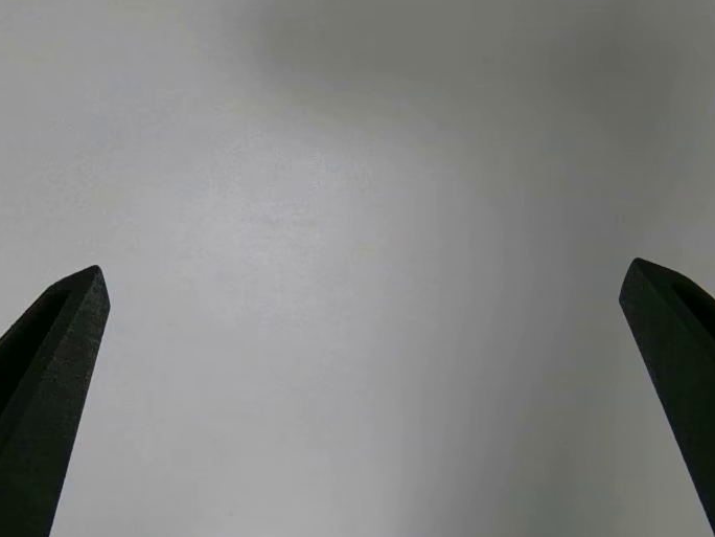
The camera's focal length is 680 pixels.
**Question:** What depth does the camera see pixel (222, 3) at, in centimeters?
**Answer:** 22.2 cm

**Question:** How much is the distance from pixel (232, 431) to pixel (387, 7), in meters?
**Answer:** 0.168 m

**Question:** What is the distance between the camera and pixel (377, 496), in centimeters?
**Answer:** 28.5 cm

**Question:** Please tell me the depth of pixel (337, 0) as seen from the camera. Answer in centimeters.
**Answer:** 22.3 cm

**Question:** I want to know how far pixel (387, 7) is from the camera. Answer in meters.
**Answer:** 0.224 m

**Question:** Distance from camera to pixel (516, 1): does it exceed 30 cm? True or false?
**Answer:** false

